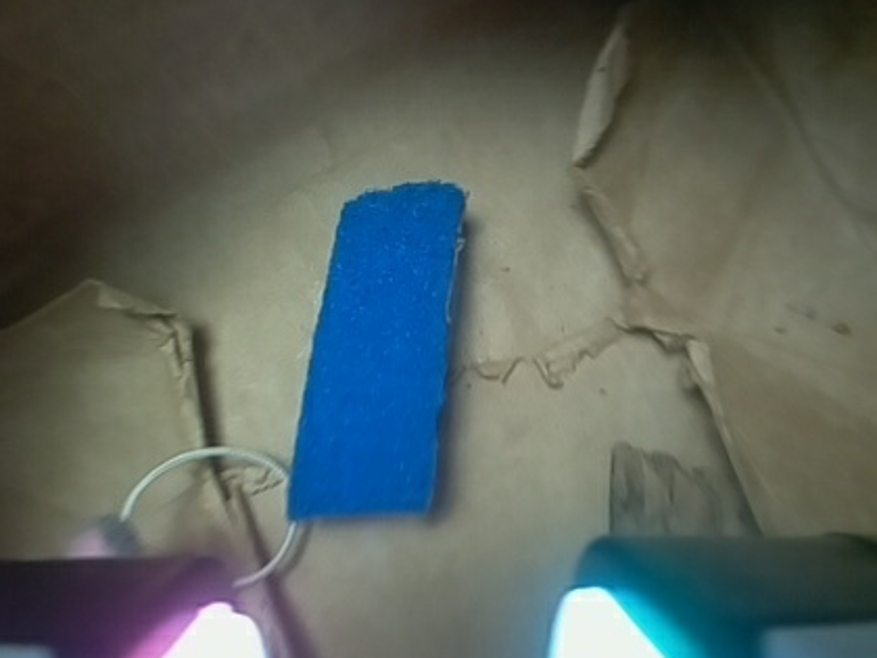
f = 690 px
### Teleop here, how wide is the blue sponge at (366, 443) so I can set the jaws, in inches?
Something like 1.1 inches.

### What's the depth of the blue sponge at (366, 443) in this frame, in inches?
It's 5.5 inches away.

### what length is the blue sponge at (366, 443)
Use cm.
I'd say 6.9 centimetres.

